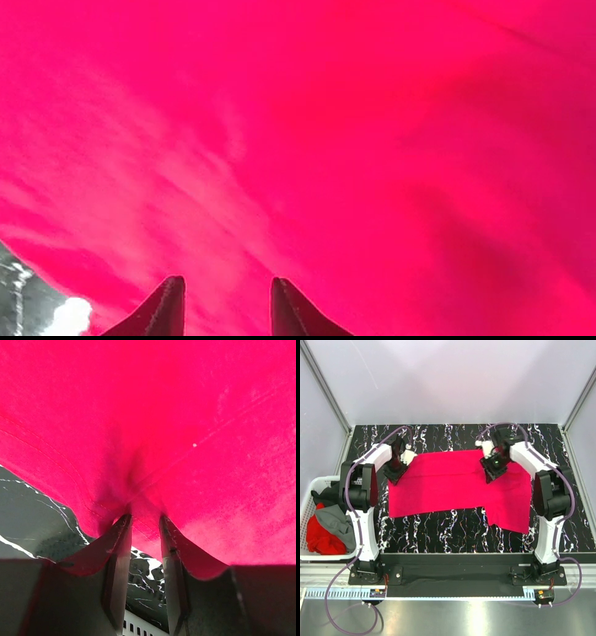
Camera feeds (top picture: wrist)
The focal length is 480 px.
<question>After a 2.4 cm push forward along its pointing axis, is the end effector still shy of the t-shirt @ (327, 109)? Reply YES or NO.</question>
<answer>YES</answer>
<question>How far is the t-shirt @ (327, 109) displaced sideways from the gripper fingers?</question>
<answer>Right: 3.5 cm</answer>
